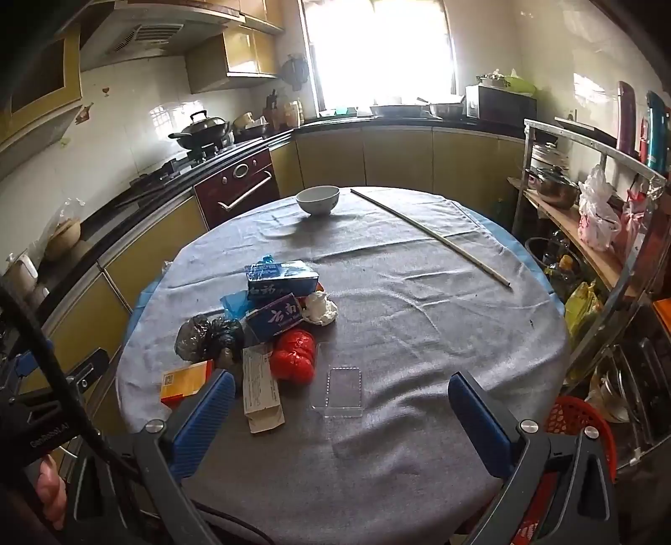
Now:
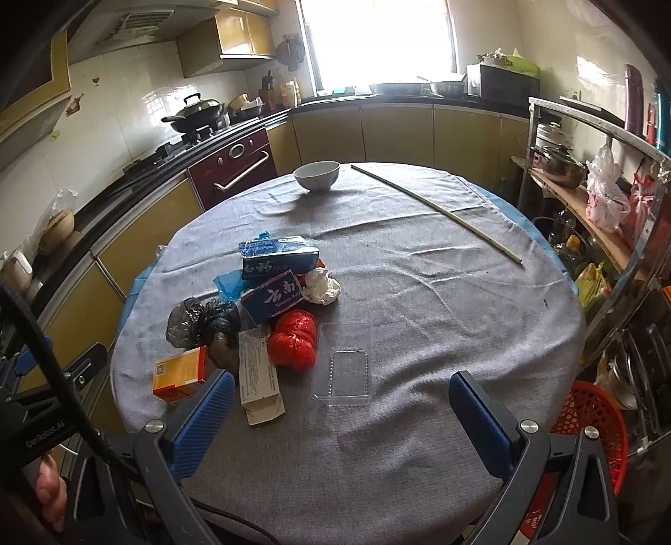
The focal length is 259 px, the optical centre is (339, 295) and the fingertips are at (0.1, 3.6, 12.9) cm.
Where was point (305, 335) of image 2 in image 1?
[304, 353]
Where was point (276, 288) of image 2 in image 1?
[279, 309]
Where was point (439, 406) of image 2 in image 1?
[427, 419]
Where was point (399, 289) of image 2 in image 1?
[392, 312]
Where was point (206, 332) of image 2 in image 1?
[212, 346]
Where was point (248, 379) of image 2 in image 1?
[251, 391]
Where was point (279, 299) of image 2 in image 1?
[281, 320]
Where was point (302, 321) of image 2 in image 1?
[302, 340]
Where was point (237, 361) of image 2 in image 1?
[241, 374]
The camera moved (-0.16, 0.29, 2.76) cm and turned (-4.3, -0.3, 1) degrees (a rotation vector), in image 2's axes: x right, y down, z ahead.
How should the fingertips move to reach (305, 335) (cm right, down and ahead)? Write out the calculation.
In image 1: (304, 353)
Lens distortion: small
Without the rotation = (304, 353) rotated by (4.3, 0.3, -1) degrees = (307, 333)
Disparity in x = 307 - 305 = 2 px, too small to triangulate
Depth ~ 26.1 cm
Right of the camera = (x - centre x) * depth / focal length = (305 - 339) * 26.1 / 259 = -3.4 cm
Down from the camera = (y - centre y) * depth / focal length = (335 - 295) * 26.1 / 259 = 4.0 cm
From the fingertips = (right, down, depth) - fingertips = (-3.4, 4.0, 26.1) - (0.1, 3.6, 12.9) = (-3.5, 0.4, 13.2) cm
Between the fingers? no
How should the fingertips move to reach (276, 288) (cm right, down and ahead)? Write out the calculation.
In image 1: (279, 309)
Lens distortion: small
Without the rotation = (279, 309) rotated by (4.3, 0.3, -1) degrees = (281, 291)
Disparity in x = 281 - 276 = 5 px, too small to triangulate
Depth ~ 28.1 cm
Right of the camera ~ -7.0 cm
Down from the camera ~ -0.8 cm
From the fingertips = (right, down, depth) - fingertips = (-7.0, -0.8, 28.1) - (0.1, 3.6, 12.9) = (-7.1, -4.4, 15.2) cm
Between the fingers? no
